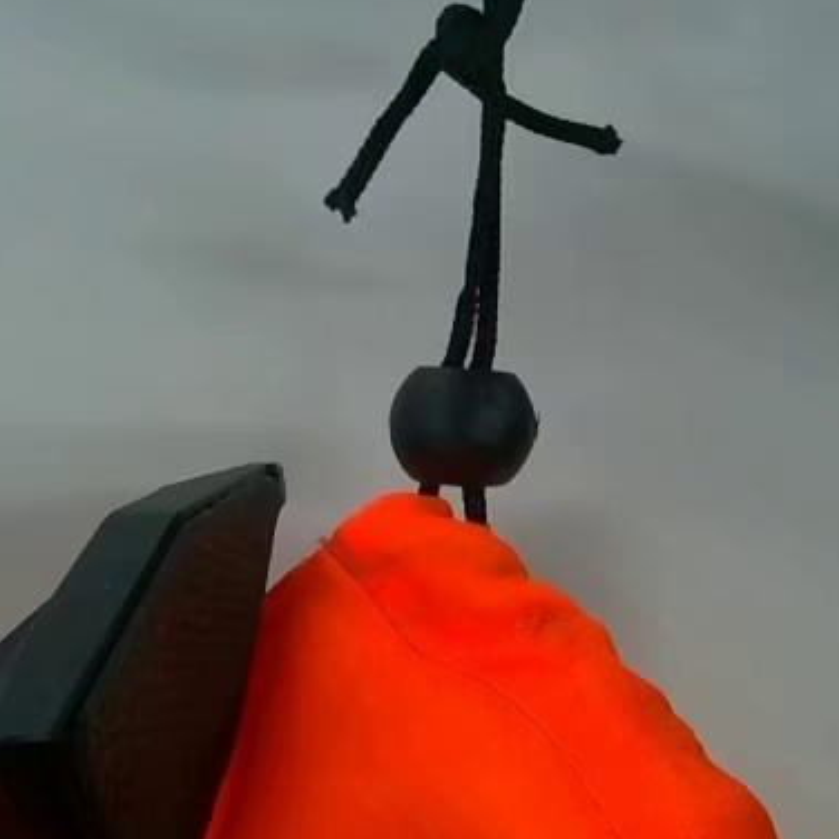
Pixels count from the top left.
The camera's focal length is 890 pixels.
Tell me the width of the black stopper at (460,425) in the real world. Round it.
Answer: 2 cm.
